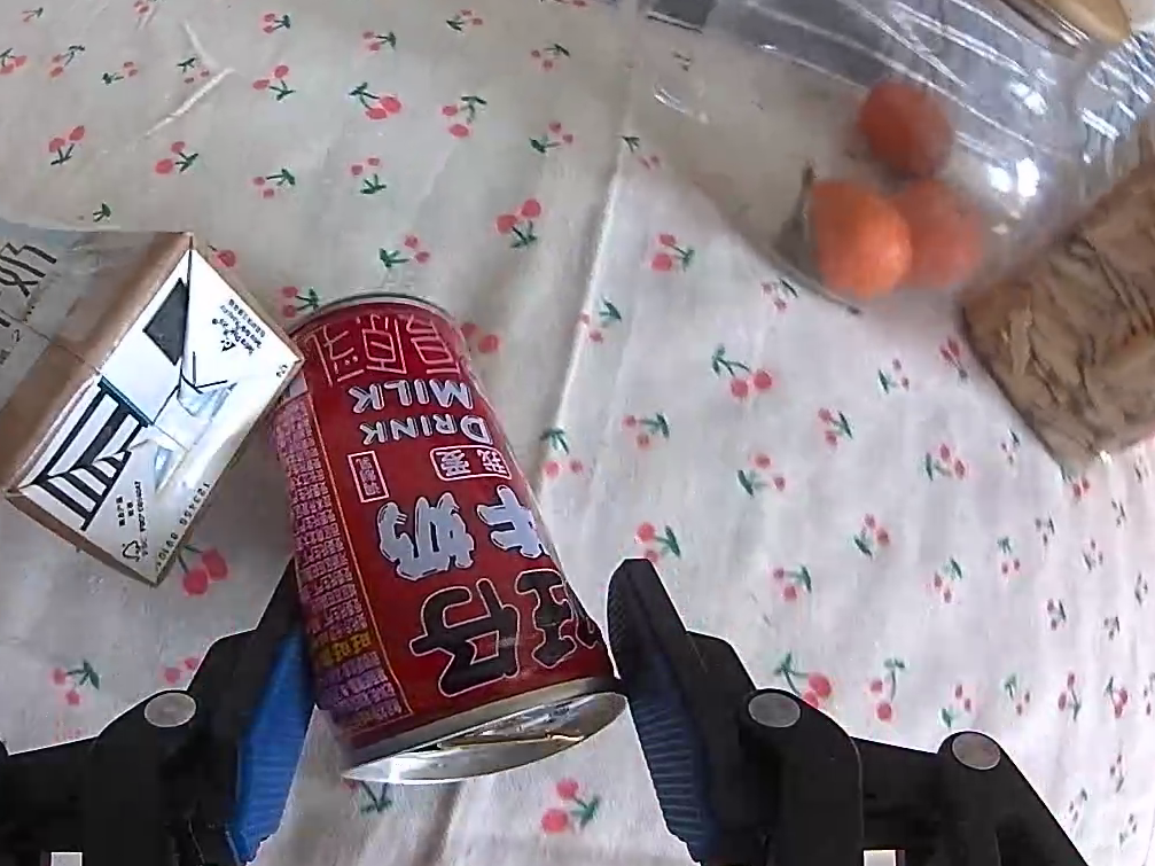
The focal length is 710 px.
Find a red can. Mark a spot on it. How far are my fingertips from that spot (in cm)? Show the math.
Where the fingertips would meet: pixel (480, 592), depth ~ 12.9 cm
Red can: pixel (459, 658), depth ~ 8.8 cm
Forward = object depth - fingertip depth = 8.8 - 12.9 = -4.1 cm
Right of the fingertips ~ -0.3 cm
Down from the fingertips ~ -0.3 cm
Straight-line distance = sqrt(forward**2 + right**2 + down**2) = sqrt((-4.1)**2 + (-0.3)**2 + (-0.3)**2) = 4.1 cm
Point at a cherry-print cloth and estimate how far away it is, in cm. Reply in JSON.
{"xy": [835, 492], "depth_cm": 17.8}
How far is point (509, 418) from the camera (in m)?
0.175
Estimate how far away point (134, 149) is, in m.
0.200
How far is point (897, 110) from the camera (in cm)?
15.4
